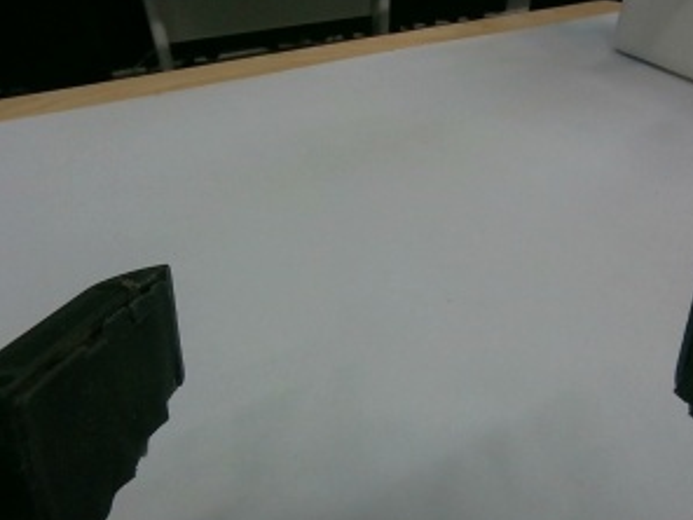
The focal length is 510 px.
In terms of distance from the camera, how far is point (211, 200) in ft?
0.892

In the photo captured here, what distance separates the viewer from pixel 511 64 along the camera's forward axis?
41.9cm

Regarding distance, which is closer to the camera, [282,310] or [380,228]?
[282,310]

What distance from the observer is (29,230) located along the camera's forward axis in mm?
254

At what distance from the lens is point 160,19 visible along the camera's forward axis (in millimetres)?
1534

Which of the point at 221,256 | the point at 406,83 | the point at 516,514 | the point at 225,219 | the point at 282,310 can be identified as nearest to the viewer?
the point at 516,514

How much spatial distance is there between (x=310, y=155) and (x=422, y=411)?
0.183m

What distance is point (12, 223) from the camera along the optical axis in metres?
0.258

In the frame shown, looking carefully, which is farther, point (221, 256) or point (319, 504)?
point (221, 256)

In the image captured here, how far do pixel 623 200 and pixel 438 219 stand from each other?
105 mm

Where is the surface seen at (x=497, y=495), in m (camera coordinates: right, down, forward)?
(0.046, 0.071, 0.149)

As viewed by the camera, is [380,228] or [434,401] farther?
[380,228]

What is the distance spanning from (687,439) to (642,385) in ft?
0.074

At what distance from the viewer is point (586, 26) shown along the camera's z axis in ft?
1.642

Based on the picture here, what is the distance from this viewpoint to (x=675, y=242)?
238mm

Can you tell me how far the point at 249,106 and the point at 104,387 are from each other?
0.314 m

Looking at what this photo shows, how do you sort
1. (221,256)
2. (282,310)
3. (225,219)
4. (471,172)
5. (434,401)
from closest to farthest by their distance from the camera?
(434,401) → (282,310) → (221,256) → (225,219) → (471,172)

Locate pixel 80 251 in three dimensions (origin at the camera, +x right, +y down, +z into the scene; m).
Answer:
(-0.122, -0.004, 0.241)

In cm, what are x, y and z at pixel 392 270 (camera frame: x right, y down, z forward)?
(2.1, 0.5, 22.8)

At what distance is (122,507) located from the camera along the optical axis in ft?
0.490

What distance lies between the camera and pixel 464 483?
0.152 m

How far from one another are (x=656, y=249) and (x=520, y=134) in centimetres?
12.4

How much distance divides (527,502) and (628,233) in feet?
0.515
